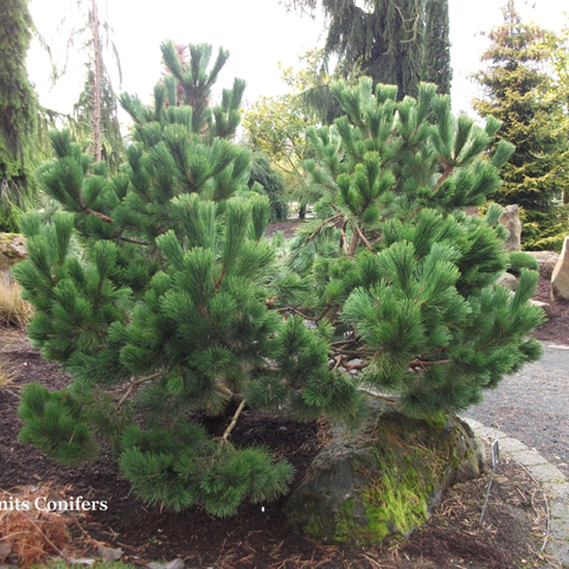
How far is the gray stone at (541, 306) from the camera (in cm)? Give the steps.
Edges: (530, 298), (551, 316)
True size ≈ 41.8 cm
Size in pixels = √((551 − 530)² + (316 − 298)²) = 28 px
Focal length ≈ 480 px
Depth = focal length × true size ÷ size in pixels = 480 × 41.8 ÷ 28 = 716.6 cm
